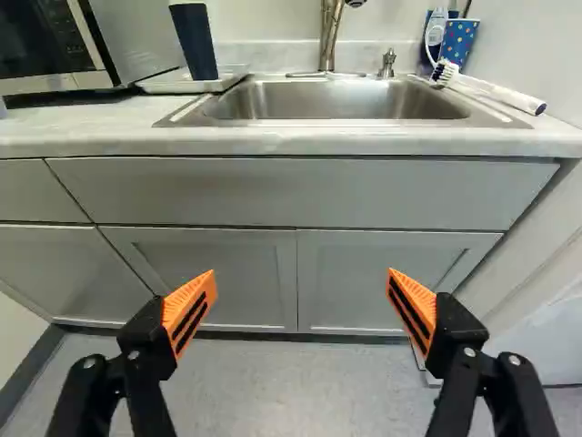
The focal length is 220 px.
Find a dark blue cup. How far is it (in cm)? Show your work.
Location: (194, 42)
Edges: (181, 44), (211, 39)
Apparent size = sqrt((211 - 181)^2 + (44 - 39)^2) = 30 px
Actual size ≈ 7.5 cm
Distance = focal length * actual size / apparent size = 220 * 7.5 / 30 = 55.0 cm
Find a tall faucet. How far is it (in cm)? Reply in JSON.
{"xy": [330, 33], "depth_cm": 63.7}
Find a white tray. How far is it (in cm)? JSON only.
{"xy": [185, 84], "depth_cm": 53.4}
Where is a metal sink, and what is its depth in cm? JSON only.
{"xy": [334, 99], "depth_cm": 72.4}
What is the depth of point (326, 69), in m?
0.701
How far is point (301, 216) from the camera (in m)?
0.460
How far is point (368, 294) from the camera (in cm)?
68.1
